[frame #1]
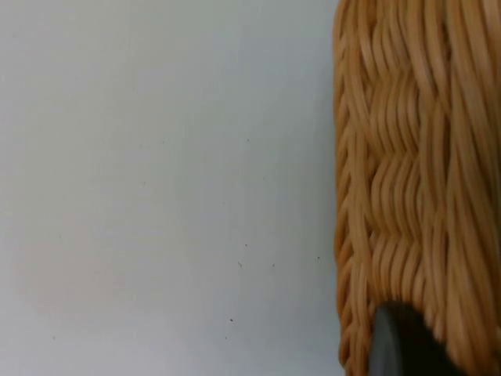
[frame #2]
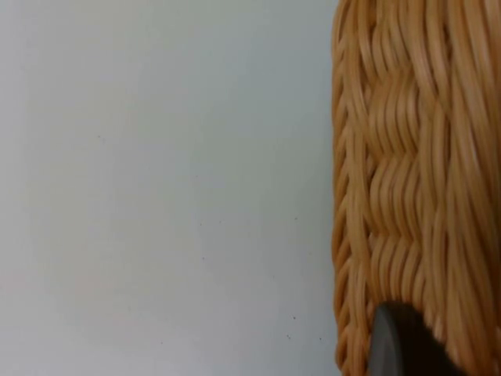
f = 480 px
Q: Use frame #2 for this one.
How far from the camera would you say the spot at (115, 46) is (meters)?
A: The spot at (115, 46) sits about 0.191 m away.
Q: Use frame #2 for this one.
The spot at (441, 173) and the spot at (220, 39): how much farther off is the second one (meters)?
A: The spot at (220, 39) is 0.124 m farther back.
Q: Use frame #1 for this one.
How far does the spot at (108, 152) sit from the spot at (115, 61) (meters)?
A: Approximately 0.033 m.
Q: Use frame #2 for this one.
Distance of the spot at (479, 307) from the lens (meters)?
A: The spot at (479, 307) sits about 0.086 m away.
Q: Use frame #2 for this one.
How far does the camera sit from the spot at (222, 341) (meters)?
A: That's 0.206 m.
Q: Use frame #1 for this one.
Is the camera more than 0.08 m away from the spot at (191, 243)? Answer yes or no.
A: yes
